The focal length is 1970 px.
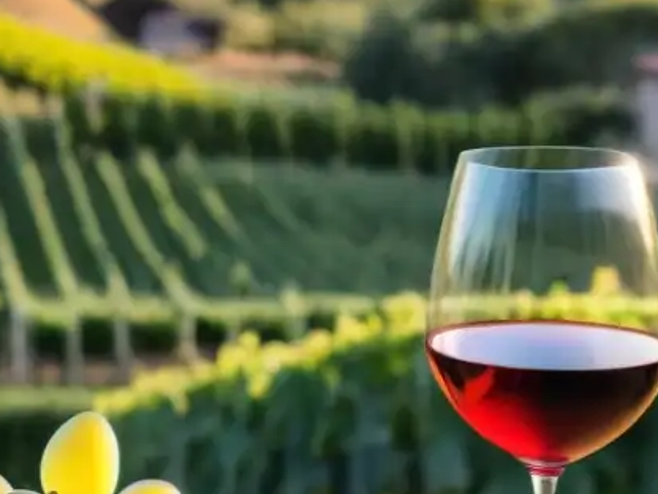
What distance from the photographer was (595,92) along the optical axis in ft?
14.0

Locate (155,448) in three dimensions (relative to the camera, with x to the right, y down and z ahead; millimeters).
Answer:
(-287, 335, 3258)

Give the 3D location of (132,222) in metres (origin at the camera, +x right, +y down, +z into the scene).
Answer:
(-0.43, -0.05, 4.26)

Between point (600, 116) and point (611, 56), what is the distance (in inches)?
5.5

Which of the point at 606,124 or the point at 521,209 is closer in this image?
the point at 521,209

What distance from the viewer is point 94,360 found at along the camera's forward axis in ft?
13.8

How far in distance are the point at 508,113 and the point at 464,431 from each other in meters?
1.82

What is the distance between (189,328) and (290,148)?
1.49 ft

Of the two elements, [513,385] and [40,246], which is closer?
[513,385]

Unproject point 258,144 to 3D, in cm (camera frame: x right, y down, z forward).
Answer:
(-16, -23, 435)

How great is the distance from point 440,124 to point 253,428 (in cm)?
143

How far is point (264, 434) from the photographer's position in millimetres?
2894

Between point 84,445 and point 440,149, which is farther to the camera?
point 440,149

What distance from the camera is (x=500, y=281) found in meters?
0.71

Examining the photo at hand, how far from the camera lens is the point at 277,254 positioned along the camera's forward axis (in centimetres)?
439

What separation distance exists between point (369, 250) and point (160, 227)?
0.47 metres

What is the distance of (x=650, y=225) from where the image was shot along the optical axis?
0.73m

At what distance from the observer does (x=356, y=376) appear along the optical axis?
271 cm

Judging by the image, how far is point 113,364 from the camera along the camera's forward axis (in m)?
4.19

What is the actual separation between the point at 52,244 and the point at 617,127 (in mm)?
1236

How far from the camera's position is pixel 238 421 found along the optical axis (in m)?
2.98
